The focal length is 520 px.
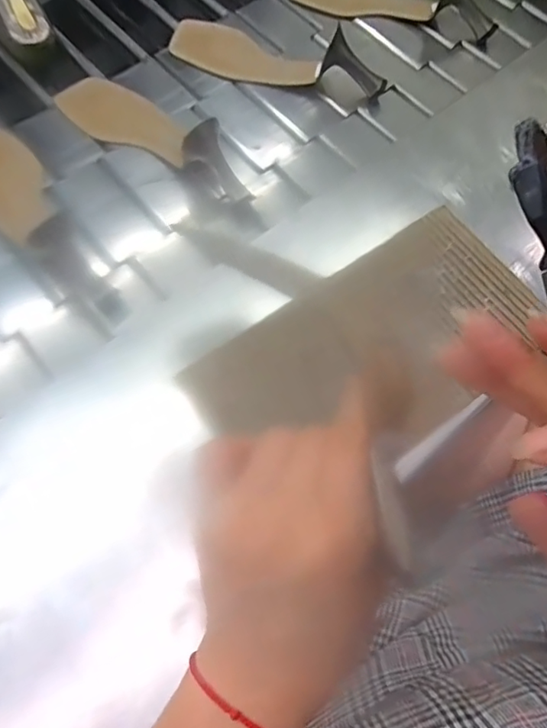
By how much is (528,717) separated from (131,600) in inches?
10.38

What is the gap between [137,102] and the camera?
0.591 m

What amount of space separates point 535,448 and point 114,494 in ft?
1.057

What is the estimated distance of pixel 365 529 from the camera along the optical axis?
19.2 centimetres

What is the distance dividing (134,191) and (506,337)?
47.7 centimetres

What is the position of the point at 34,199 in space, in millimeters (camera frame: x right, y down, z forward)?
(-243, -168, 535)

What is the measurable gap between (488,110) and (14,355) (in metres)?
0.548

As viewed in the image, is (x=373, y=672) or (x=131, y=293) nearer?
(x=373, y=672)

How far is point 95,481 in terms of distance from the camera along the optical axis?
40.7cm

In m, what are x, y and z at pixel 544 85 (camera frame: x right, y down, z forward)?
(0.304, -0.314, 0.590)

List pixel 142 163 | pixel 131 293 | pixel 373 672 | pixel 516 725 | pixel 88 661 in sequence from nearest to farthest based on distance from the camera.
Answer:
pixel 516 725
pixel 373 672
pixel 88 661
pixel 131 293
pixel 142 163

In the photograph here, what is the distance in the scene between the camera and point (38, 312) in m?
0.485

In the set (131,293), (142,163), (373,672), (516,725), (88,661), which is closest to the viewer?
(516,725)

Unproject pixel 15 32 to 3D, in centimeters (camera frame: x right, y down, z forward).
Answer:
(-30.1, -38.8, 61.3)

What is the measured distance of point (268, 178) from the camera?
574mm

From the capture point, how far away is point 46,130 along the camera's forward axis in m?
0.575

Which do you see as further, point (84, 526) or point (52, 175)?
point (52, 175)

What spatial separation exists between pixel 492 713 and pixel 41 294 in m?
0.465

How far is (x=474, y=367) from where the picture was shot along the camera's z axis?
0.185 m

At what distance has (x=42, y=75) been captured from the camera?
24.73 inches

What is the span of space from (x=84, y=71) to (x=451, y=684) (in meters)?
0.712

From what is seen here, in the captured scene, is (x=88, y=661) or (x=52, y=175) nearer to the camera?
(x=88, y=661)

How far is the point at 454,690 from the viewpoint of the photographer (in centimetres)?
23.5
